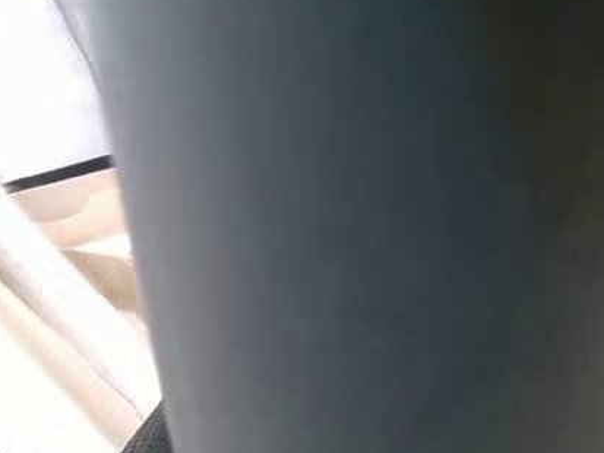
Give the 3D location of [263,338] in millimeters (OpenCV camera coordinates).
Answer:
(-3, 10, 51)

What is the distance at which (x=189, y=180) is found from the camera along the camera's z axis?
0.165 feet

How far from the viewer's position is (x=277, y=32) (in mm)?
43

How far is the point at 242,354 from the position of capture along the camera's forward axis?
53mm

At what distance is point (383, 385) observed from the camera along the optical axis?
4.9 cm

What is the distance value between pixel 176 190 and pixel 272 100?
0.043ft

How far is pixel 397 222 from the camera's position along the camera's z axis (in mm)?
44

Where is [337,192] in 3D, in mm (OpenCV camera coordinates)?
(3, -3, 45)

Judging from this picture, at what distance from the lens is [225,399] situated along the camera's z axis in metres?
0.055

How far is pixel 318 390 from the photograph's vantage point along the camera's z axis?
0.166 ft

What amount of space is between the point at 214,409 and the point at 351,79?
0.034 meters

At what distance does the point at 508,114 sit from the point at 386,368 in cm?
2.2

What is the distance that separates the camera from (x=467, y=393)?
0.156 feet

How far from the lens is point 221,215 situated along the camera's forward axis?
0.050m

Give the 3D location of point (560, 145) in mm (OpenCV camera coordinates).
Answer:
(18, -6, 41)
